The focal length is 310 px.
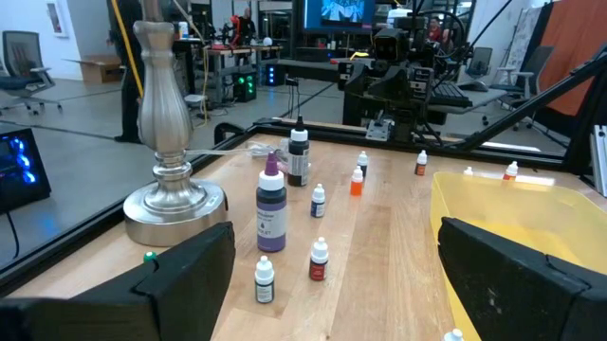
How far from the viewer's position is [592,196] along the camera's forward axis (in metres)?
0.54

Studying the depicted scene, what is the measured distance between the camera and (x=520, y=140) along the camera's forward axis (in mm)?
3052

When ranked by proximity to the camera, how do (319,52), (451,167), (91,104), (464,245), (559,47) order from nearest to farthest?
(464,245)
(451,167)
(319,52)
(559,47)
(91,104)

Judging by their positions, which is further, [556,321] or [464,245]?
[464,245]

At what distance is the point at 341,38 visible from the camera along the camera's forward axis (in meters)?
1.35

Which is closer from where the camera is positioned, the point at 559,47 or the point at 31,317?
the point at 31,317

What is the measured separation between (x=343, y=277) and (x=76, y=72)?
19.208 feet

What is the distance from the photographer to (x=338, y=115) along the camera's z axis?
3.07m

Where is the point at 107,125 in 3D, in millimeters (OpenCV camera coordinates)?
(-2138, -519, 3279)

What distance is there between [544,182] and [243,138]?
630mm

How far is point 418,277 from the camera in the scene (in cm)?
33.5

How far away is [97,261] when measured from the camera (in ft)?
1.08

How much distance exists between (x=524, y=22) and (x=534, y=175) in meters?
4.04

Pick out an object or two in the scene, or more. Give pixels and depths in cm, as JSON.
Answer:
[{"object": "tiny food coloring bottles", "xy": [319, 200], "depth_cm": 43.6}]

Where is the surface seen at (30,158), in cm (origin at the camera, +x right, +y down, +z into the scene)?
(-173.6, -9.5, 191.5)

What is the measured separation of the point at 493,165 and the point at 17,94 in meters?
4.61

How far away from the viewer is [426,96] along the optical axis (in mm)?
516

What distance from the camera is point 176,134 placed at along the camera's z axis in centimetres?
34.9
